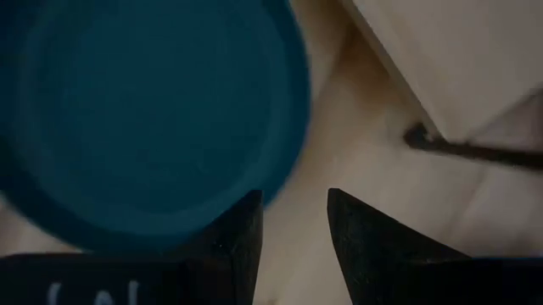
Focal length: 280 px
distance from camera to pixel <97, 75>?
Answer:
17.7 cm
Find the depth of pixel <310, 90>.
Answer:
18.0 cm
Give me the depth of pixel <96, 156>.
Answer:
18.1 cm
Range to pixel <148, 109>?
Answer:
18.1 cm
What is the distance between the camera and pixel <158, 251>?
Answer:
18.9 cm
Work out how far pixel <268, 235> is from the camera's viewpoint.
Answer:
19.6 cm
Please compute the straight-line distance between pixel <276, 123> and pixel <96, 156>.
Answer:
12.2 cm
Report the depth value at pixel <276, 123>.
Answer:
18.8 cm
